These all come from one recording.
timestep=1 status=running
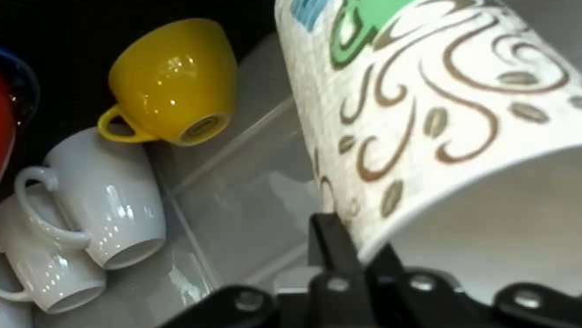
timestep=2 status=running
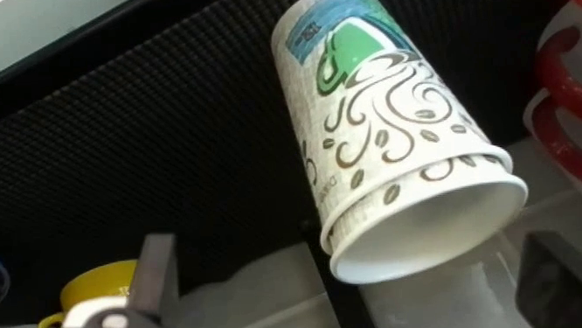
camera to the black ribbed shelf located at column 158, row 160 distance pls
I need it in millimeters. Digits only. 383
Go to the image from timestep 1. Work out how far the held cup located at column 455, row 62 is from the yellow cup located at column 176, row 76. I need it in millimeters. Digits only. 293
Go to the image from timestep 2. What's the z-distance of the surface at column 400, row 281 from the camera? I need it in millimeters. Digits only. 533
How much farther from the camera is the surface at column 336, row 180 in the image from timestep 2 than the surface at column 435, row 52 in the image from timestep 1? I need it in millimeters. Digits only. 104
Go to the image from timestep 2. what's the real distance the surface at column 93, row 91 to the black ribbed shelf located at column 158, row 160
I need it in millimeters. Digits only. 80
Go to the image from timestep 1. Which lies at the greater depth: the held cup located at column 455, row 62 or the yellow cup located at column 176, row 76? yellow cup
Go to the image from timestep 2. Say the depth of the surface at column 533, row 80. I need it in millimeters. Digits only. 463
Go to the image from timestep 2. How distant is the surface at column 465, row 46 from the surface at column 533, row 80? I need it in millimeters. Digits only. 94
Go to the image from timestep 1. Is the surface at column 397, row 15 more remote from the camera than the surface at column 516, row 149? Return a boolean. true
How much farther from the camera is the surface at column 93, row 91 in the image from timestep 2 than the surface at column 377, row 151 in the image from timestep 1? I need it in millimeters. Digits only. 158
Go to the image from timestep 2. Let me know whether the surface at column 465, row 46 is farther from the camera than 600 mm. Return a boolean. false
